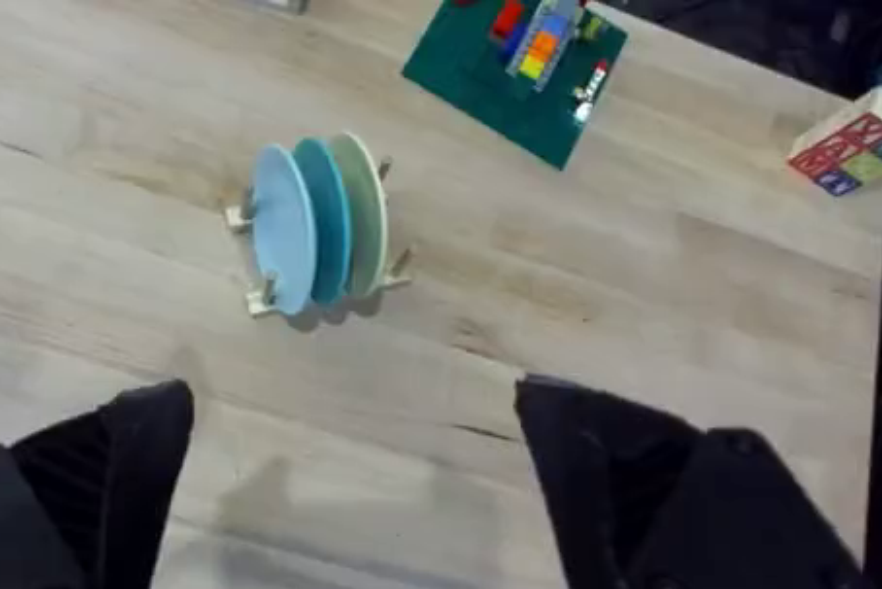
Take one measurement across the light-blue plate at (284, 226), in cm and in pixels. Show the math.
Actual span ≈ 11.0 cm
Opposite edges: (284, 148), (284, 313)
Apparent span = 313 - 148 = 165 px
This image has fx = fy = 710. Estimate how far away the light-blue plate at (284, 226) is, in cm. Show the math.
Distance = focal length · actual span / apparent span = 710 · 11.0 / 165 = 47.3 cm
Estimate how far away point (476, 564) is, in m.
0.523
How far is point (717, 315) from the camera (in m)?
0.610
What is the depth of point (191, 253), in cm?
53.3
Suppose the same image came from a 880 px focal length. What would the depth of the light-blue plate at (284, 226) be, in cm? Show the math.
Distance = focal length · actual span / apparent span = 880 · 11.0 / 165 = 58.7 cm
